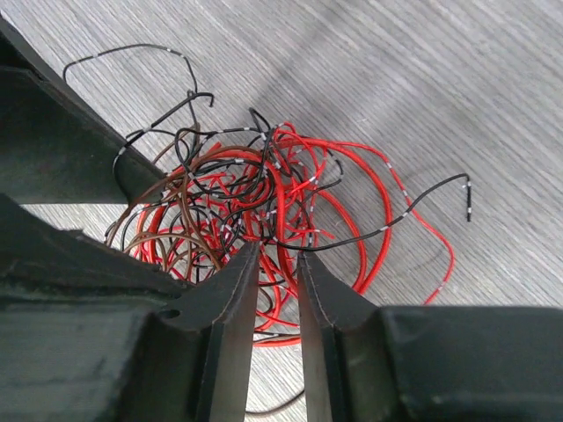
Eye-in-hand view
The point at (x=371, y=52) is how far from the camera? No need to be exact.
17 cm
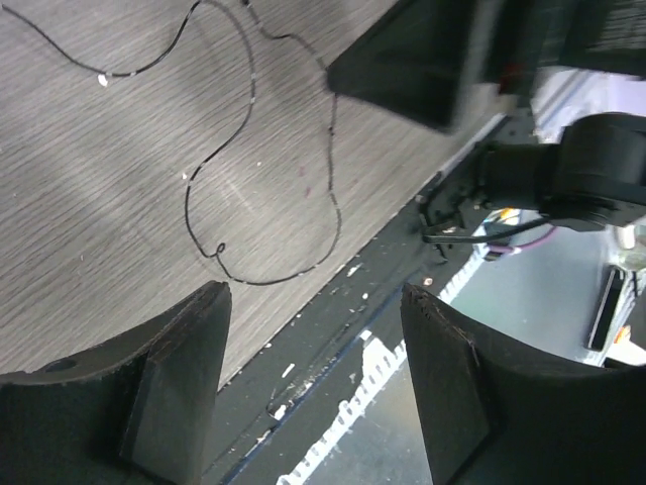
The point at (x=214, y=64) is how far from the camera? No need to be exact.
23 cm
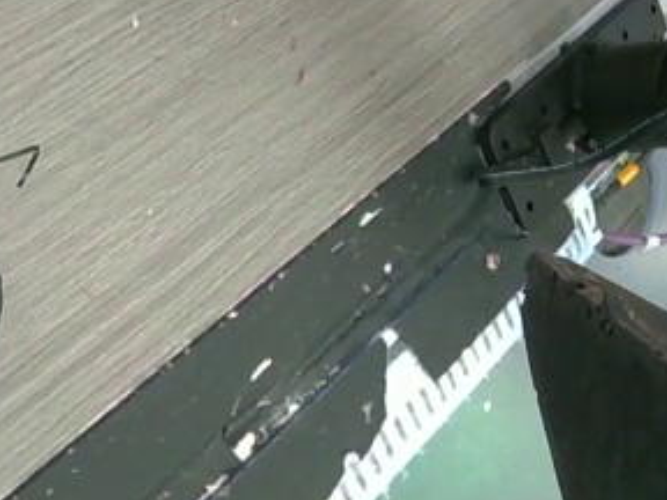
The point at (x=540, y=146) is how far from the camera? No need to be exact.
52 cm
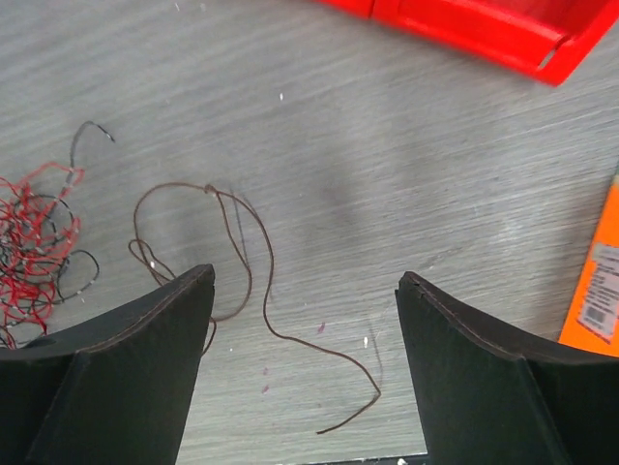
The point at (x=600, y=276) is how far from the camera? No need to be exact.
23 cm
